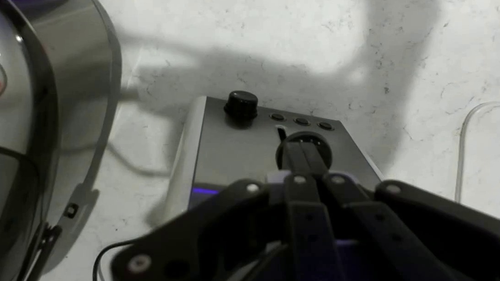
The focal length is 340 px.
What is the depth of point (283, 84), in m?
0.333
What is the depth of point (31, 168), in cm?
18.1
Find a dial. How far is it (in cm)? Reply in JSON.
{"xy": [241, 106], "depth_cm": 27.9}
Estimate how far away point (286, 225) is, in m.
0.097
